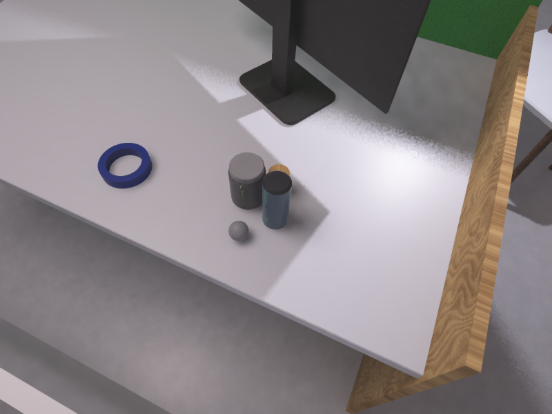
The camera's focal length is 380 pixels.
depth reading for the monitor located at <339, 43> = 29 in.
camera-to-ball located at <238, 230> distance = 28 in.
farther from camera (the spot at <154, 228> vs the spot at <103, 235>) = The spot at <103, 235>.
Distance (the monitor located at <339, 43>, the can located at <276, 199>) = 13 in.
the can located at <276, 199> depth (from camera) = 26 in.
farther object (the spot at <268, 38> | the jar located at <246, 180>) = The spot at <268, 38>.
farther from viewpoint the spot at <100, 61> vs the spot at <119, 184> = The spot at <100, 61>.
